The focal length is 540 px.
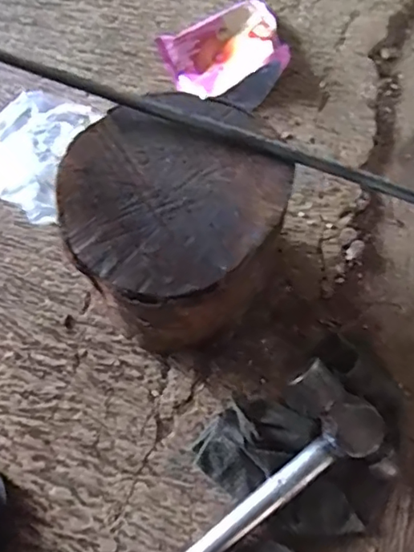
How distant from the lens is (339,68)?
0.702m

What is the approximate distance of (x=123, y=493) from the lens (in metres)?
0.569

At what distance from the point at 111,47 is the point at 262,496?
59.9 centimetres

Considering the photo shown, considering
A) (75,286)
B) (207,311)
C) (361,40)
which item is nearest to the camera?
(207,311)

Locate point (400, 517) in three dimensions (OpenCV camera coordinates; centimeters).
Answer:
(19.4, 24.2, 54.2)

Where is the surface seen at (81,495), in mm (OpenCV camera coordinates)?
(-130, 228, 574)

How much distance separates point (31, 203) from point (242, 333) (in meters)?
0.285

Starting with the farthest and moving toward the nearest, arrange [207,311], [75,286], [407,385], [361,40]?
[361,40] → [75,286] → [407,385] → [207,311]

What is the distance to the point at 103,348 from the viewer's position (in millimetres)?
620

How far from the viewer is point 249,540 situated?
0.535 metres

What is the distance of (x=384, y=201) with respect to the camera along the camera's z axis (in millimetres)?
644

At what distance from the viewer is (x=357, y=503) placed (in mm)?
552

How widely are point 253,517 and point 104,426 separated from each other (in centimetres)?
18.3

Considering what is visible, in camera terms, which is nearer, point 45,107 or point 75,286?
point 75,286

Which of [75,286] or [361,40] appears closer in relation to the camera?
[75,286]

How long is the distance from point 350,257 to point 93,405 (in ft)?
1.096

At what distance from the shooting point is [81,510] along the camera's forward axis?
569 millimetres

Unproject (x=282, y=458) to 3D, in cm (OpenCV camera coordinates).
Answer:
(7.6, 18.3, 54.6)

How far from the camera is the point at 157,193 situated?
1.481 ft

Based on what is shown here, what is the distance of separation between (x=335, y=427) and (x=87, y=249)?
29.0 cm

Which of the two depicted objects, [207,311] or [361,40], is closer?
[207,311]

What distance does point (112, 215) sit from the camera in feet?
1.472

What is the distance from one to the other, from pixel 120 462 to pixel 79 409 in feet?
0.241
